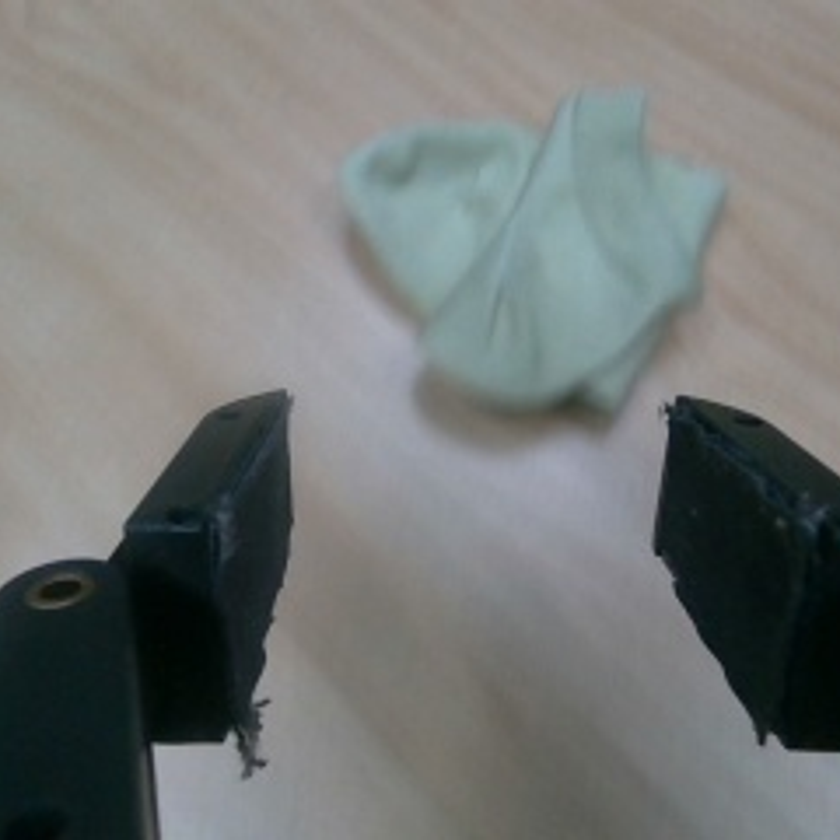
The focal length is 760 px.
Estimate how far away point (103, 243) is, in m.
0.214
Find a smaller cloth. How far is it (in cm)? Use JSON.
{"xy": [533, 236], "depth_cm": 20.1}
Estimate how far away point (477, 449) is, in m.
0.185
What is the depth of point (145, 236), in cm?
21.5
